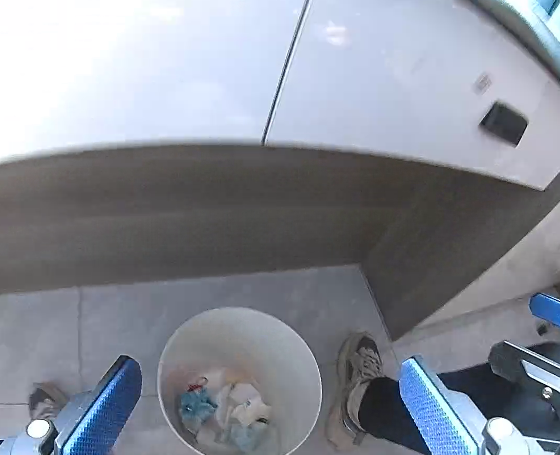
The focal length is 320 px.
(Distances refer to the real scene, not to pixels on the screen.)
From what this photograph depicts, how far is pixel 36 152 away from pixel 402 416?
0.562 metres

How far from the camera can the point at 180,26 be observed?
0.141 metres

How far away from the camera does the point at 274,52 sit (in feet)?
0.555

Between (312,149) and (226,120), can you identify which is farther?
(312,149)

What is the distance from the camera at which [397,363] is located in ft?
2.561

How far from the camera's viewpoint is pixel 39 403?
0.433 metres

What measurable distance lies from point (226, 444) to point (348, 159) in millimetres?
604

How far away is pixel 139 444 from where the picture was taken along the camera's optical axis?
19.81 inches

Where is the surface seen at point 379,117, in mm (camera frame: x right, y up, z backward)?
(74, 85, -227)

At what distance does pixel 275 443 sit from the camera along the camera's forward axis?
49.8 centimetres

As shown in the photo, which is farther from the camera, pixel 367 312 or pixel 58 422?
pixel 367 312

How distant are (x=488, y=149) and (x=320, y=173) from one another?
1.162ft

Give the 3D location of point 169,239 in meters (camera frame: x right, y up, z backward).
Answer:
(-0.232, -0.021, -0.650)

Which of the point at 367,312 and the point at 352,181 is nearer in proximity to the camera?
the point at 352,181

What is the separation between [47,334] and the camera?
0.589 m

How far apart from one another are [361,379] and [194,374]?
356mm

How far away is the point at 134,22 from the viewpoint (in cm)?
12.9
